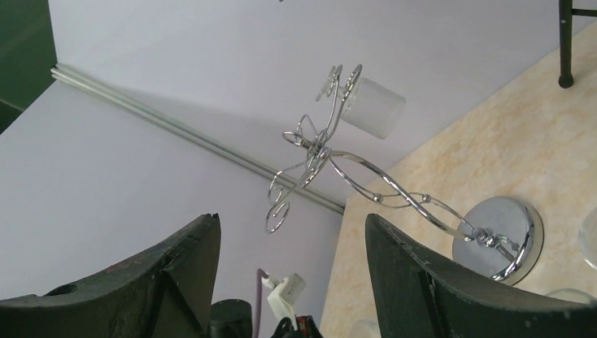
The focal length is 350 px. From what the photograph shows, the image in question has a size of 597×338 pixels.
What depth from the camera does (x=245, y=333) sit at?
0.42 metres

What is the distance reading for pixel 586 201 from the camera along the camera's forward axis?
0.44 meters

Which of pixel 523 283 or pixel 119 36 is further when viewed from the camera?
pixel 119 36

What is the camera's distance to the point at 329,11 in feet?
2.19

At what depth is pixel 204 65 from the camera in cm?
84.9

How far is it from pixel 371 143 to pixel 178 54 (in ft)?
1.72

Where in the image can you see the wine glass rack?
[494, 235]

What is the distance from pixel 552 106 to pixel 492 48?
0.515 feet

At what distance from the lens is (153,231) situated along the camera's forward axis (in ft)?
2.98

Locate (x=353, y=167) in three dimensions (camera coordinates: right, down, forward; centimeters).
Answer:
(15.8, -0.3, 101.4)

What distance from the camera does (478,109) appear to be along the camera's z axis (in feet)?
2.40

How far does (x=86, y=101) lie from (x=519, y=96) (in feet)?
3.48

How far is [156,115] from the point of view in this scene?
40.41 inches

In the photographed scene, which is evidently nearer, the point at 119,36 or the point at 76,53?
the point at 119,36

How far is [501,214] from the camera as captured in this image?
523 mm

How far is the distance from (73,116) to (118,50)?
0.23 m

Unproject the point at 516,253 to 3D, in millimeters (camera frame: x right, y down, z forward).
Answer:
(298, 116, 475)

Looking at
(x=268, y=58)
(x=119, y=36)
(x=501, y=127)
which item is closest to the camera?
(x=501, y=127)
